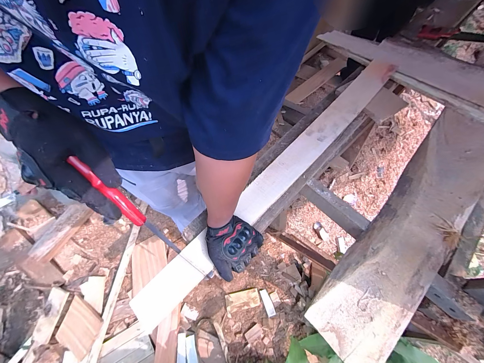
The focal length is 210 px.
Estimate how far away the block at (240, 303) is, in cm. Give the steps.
Opposite edges: (226, 306), (259, 298)
True span ≈ 17.4 cm
Span in the image = √((259 - 226)² + (306 - 298)²) = 34 px
Depth = focal length · true span / span in the image = 210 · 17.4 / 34 = 107.5 cm
